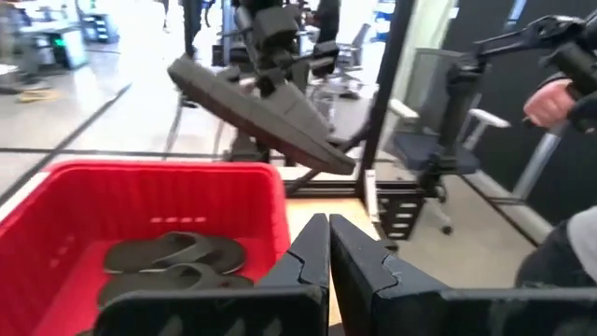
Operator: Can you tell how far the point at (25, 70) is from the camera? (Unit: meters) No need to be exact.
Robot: 3.72
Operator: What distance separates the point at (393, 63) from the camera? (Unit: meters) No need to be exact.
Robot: 0.74
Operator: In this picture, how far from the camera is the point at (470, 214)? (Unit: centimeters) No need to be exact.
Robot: 242
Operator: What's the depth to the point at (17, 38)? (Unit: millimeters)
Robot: 3679
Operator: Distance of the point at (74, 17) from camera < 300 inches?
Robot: yes
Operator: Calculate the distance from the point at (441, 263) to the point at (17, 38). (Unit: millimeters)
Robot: 5212
